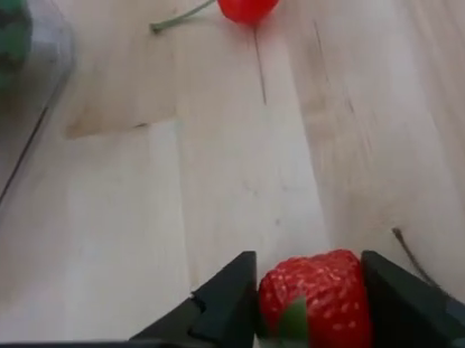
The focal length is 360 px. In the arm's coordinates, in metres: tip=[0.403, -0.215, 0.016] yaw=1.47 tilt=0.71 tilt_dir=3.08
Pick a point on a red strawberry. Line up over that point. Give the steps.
Red strawberry: at (312, 308)
Spot straight below the gripper: (306, 267)
Gap right in the picture ≈ 0.000 m
Gap up in the picture ≈ -0.014 m
Picture right, in the arm's axes = (cos(yaw), sin(yaw)) = (cos(1.47), sin(1.47)) = (0.101, 0.995)
Picture up, in the arm's axes = (-sin(yaw), cos(yaw)) = (-0.995, 0.101)
Move = gap right · picture right + gap up · picture up = 0.000 · (0.101, 0.995) + (-0.014) · (-0.995, 0.101) = (0.014, -0.001) m
New position = tip + move = (0.403, -0.215) + (0.014, -0.001) = (0.417, -0.216) m
Distance to move = √(0.014² + (-0.001)²) = 0.014 m
Already lined up (within 0.02 m)? 0.014 < 0.02, so yes
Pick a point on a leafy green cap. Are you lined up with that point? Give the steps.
Leafy green cap: at (293, 335)
Spot straight below the gripper: (306, 267)
Gap right in the picture ≈ -0.005 m
Gap up in the picture ≈ -0.020 m
Picture right, in the arm's axes = (cos(yaw), sin(yaw)) = (cos(1.47), sin(1.47)) = (0.101, 0.995)
Picture up, in the arm's axes = (-sin(yaw), cos(yaw)) = (-0.995, 0.101)
Move = gap right · picture right + gap up · picture up = -0.005 · (0.101, 0.995) + (-0.020) · (-0.995, 0.101) = (0.019, -0.007) m
New position = tip + move = (0.403, -0.215) + (0.019, -0.007) = (0.422, -0.222) m
Distance to move = √(0.019² + (-0.007)²) = 0.02025 m
Lined up (within 0.02 m)? 0.02025 ≥ 0.02, so no
